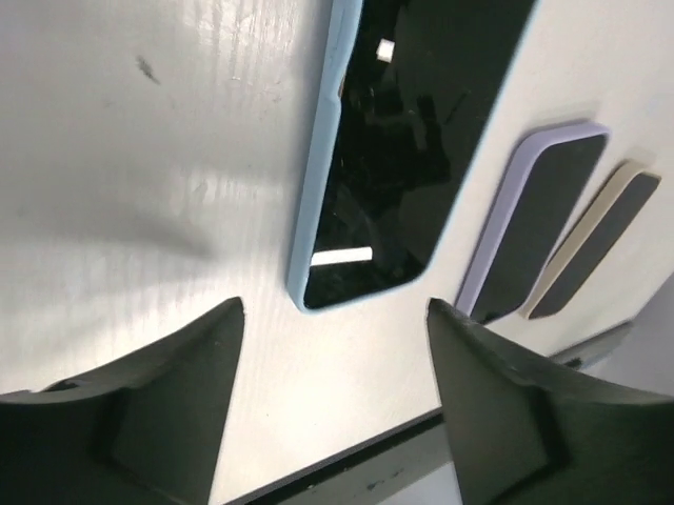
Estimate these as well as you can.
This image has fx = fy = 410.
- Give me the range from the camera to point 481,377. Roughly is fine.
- 9 cm.
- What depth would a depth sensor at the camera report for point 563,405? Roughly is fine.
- Approximately 6 cm.
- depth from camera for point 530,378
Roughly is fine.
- Point 530,378 sits about 8 cm away.
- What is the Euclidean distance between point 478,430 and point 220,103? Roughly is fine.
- Looks like 11 cm.
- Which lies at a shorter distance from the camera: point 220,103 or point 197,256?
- It looks like point 220,103 is nearer.
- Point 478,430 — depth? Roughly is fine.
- It's roughly 9 cm from the lens.
